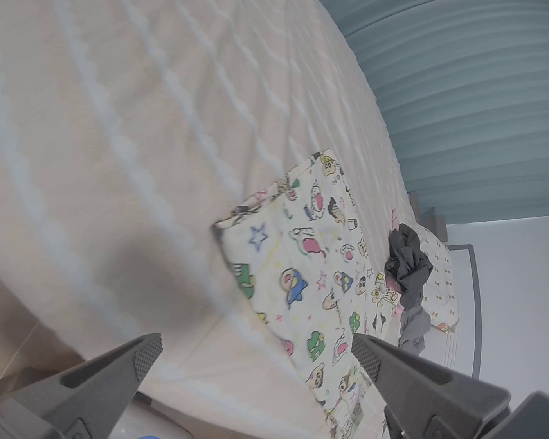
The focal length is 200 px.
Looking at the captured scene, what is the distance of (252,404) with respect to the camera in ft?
0.602

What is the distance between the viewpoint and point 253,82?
0.851 feet

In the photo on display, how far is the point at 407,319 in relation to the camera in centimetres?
83.4

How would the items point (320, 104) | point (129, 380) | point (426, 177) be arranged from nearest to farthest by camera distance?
1. point (129, 380)
2. point (320, 104)
3. point (426, 177)

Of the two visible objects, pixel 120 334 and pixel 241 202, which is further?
pixel 241 202

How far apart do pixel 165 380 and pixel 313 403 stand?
10.68 inches

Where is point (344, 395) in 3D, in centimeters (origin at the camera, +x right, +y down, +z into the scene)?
(14.5, 33.6, 30.1)

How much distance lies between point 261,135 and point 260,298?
196 mm

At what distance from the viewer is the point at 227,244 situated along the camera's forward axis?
168mm

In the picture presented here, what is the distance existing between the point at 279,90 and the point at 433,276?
132.4cm

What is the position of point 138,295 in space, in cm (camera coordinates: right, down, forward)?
(-10.2, 5.6, 12.6)

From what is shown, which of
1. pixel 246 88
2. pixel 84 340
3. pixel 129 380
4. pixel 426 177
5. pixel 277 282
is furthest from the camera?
pixel 426 177

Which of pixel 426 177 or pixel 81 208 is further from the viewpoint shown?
pixel 426 177

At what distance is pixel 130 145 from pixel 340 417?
542mm

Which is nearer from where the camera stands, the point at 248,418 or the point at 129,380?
the point at 129,380

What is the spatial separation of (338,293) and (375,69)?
1.510m

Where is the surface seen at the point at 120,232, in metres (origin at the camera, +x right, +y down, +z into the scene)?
(-0.112, 0.007, 0.124)

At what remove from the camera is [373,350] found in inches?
2.82

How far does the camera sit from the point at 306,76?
1.303 ft

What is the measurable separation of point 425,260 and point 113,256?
879 millimetres

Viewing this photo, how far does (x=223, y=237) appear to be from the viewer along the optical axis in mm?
166

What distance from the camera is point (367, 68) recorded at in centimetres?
115.5

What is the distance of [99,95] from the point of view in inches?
4.59
